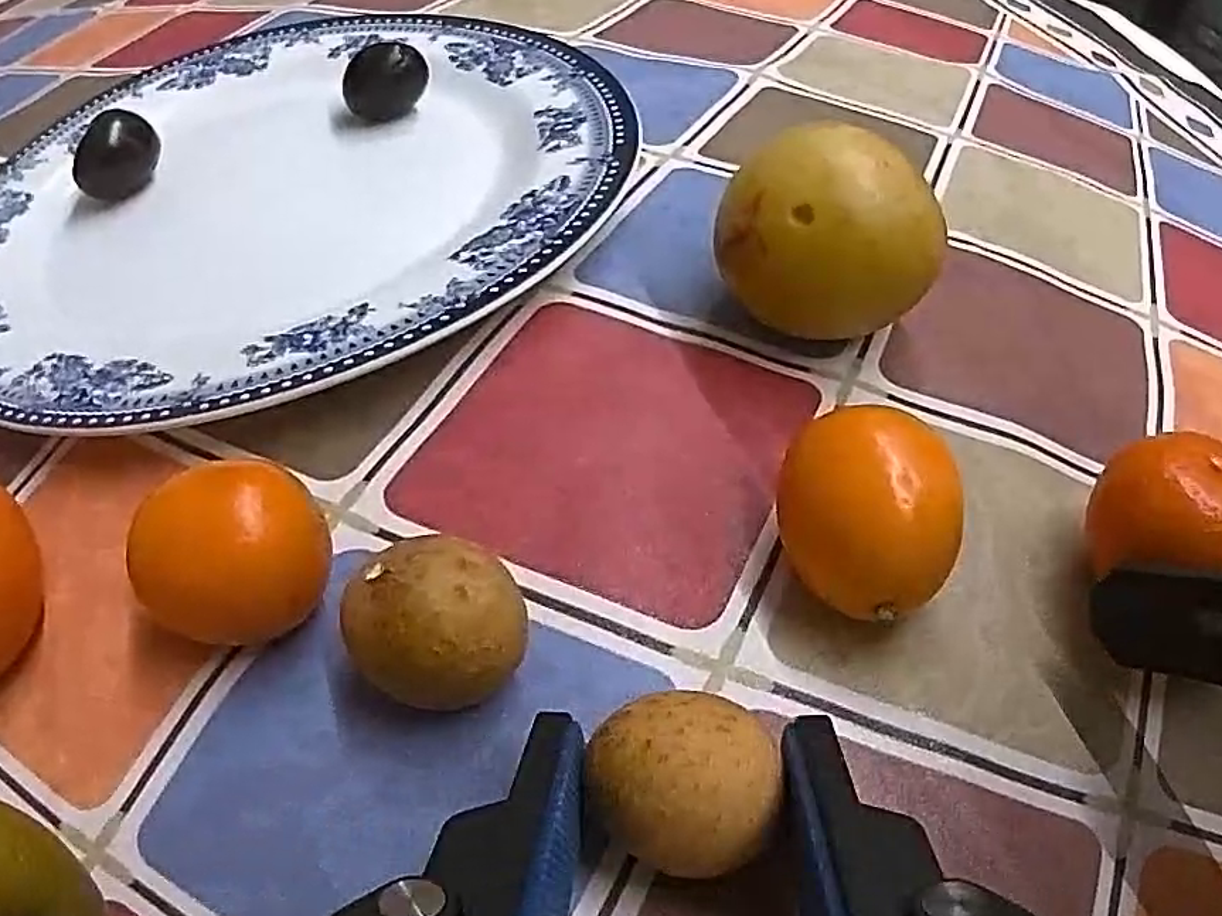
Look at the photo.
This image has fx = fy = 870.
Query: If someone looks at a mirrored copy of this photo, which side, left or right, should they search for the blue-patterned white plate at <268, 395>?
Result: Right
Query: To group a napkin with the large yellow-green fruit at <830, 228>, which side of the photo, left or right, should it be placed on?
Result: Right
